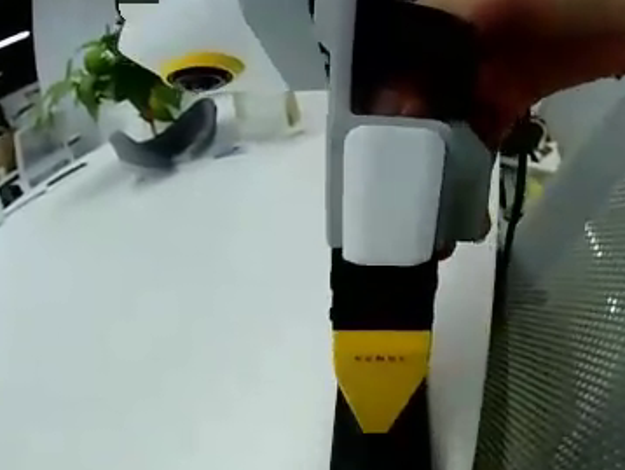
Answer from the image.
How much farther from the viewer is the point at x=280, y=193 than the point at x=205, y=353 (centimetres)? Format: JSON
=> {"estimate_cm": 17.9}
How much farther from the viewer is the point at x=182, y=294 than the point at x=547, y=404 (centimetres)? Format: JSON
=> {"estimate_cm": 12.3}
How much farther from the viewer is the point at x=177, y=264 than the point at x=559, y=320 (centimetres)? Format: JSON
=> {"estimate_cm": 13.8}
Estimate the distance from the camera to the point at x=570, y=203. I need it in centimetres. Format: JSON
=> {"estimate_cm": 17.3}
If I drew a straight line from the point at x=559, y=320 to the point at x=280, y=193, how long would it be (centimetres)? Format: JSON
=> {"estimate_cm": 28.3}
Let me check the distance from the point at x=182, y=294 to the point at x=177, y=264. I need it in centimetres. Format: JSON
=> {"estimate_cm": 4.4}
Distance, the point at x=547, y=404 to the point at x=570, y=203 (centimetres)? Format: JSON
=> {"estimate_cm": 11.6}
